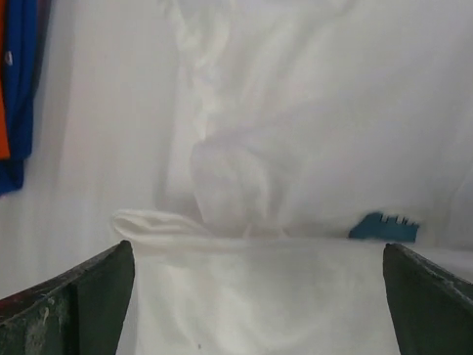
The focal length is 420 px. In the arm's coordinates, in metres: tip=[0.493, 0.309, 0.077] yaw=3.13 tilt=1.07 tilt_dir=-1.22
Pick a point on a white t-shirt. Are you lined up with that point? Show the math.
White t-shirt: at (363, 85)
Spot straight below the gripper: (322, 248)
Offset right in the picture ≈ 0.022 m
Offset up in the picture ≈ 0.071 m
Picture right, in the arm's axes = (cos(yaw), sin(yaw)) = (cos(3.13), sin(3.13)) = (-1.000, 0.012)
Picture up, in the arm's axes = (-sin(yaw), cos(yaw)) = (-0.012, -1.000)
Move = offset right × picture right + offset up × picture up = 0.022 × (-1.000, 0.012) + 0.071 × (-0.012, -1.000) = (-0.023, -0.071) m
Target = tip + move = (0.493, 0.309) + (-0.023, -0.071) = (0.470, 0.238) m
Length of the move = √((-0.023)² + (-0.071)²) = 0.075 m
Lined up (within 0.02 m)? 0.075 ≥ 0.02, so no
